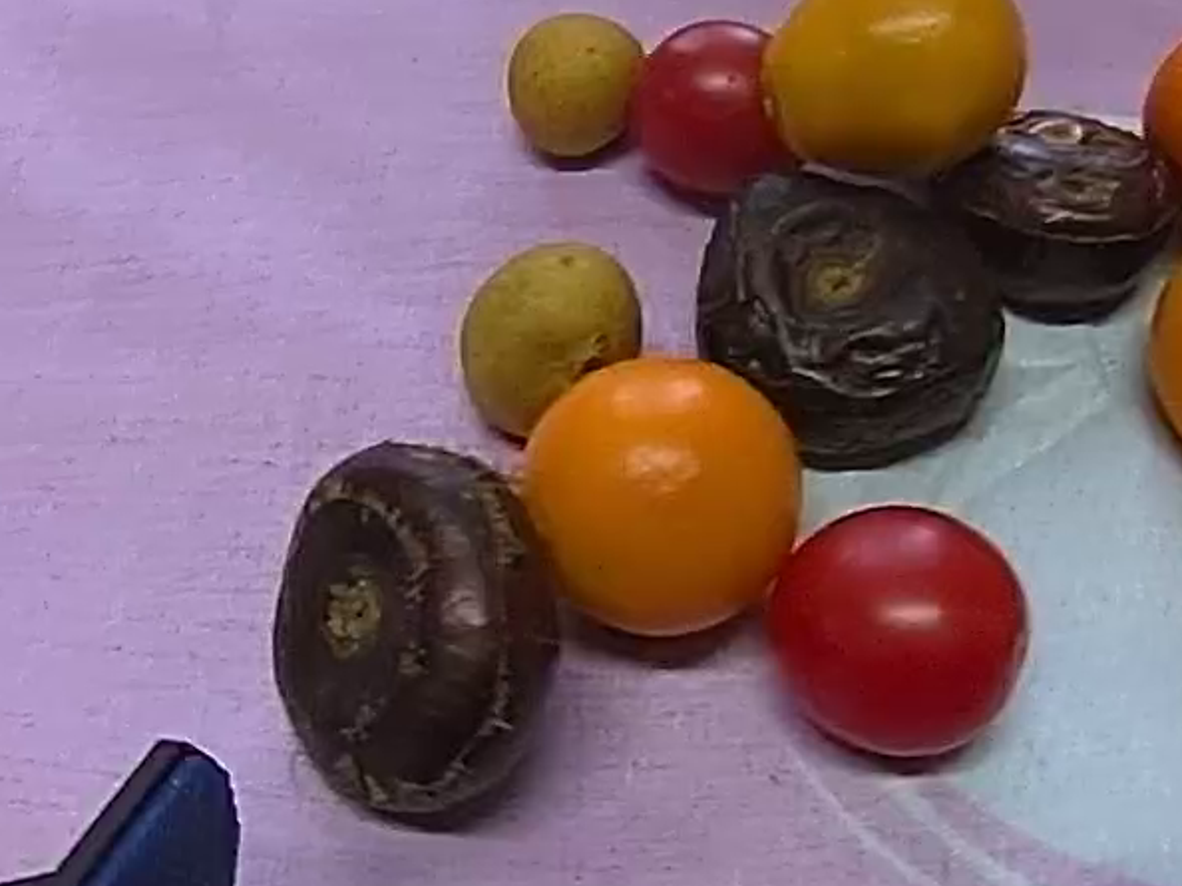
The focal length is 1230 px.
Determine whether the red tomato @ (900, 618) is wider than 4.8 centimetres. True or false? False
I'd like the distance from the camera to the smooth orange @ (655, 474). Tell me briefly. Close to 14.1 centimetres.
